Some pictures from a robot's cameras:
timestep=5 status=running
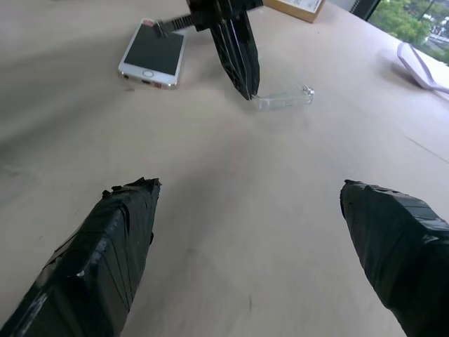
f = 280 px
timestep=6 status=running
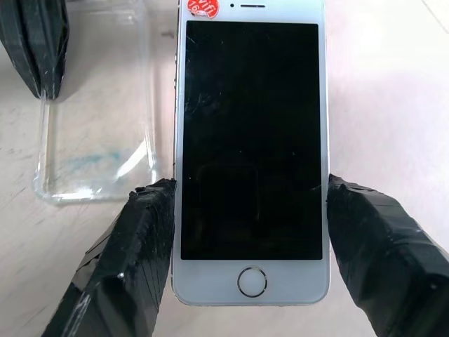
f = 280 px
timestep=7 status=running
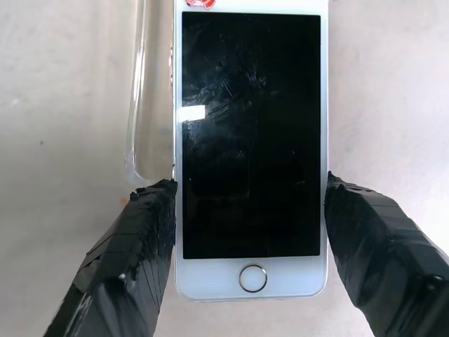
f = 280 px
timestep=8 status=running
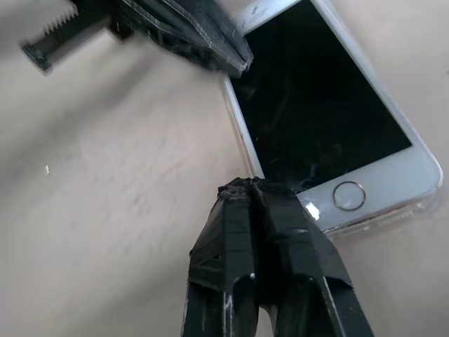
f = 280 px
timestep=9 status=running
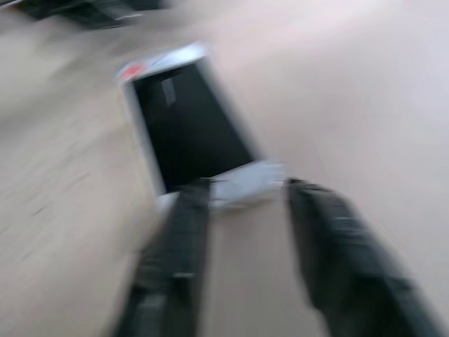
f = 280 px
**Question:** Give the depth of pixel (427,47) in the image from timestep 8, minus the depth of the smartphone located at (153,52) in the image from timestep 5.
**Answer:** -17.2 cm

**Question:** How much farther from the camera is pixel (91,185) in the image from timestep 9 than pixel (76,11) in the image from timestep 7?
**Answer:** 4.2 cm

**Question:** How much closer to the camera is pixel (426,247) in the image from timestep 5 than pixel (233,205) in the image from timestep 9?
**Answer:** 5.7 cm

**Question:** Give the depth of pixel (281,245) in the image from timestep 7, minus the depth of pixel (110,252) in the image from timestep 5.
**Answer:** 3.1 cm

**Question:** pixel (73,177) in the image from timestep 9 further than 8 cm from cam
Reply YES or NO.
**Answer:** YES

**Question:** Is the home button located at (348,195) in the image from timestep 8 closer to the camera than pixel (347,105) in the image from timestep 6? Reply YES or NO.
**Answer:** YES

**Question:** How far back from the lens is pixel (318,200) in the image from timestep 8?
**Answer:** 9.3 cm

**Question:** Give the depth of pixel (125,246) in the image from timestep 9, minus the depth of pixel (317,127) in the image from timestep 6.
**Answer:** 2.0 cm

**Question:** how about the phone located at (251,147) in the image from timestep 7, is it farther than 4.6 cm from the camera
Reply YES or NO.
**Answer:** YES

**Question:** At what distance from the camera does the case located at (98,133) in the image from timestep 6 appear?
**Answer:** 15.0 cm

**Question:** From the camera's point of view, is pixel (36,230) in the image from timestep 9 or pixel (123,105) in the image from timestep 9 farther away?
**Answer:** Pixel (123,105) in the image from timestep 9

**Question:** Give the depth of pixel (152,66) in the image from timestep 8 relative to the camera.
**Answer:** 14.3 cm

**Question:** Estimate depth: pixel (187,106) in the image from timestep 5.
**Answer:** 24.4 cm

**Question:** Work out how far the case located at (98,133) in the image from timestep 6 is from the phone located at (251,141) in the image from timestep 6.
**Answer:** 9.5 cm

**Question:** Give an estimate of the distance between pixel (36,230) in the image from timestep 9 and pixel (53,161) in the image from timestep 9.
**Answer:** 3.9 cm

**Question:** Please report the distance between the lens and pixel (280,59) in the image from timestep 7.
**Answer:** 9.3 cm

